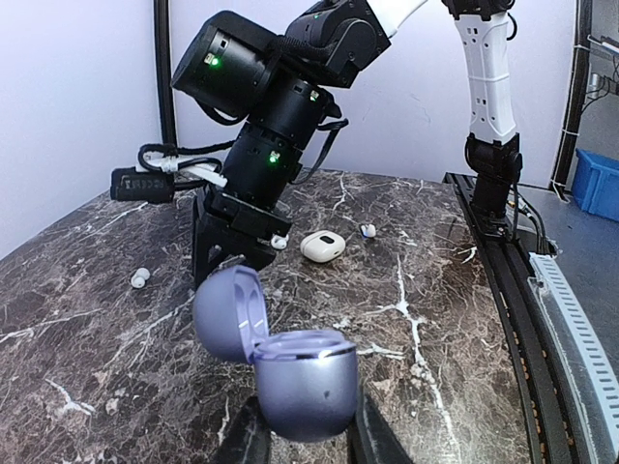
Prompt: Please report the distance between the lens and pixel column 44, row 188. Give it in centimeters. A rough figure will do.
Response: 49 centimetres

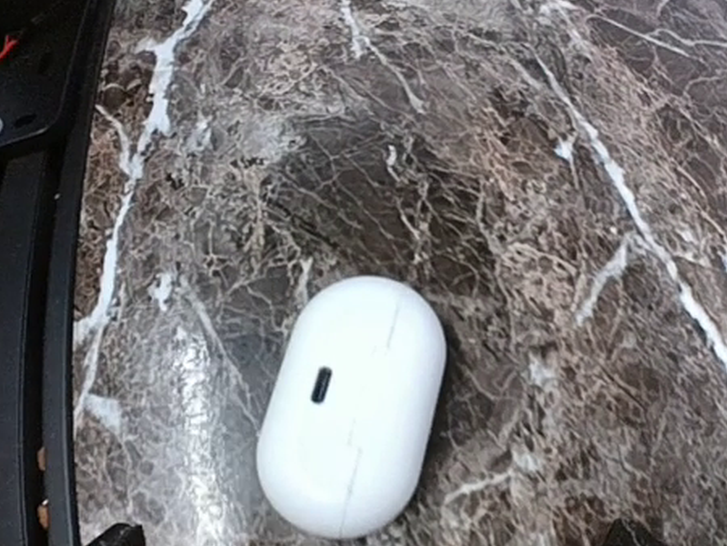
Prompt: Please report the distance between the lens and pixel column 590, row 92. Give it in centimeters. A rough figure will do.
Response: 19 centimetres

